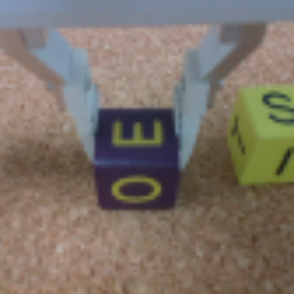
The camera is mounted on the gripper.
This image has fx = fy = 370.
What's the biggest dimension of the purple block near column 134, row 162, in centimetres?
4.7 cm
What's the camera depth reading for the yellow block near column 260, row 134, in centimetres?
15.8 cm
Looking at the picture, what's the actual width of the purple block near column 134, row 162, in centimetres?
3.4 cm
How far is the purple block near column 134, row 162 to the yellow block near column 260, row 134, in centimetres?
5.5 cm
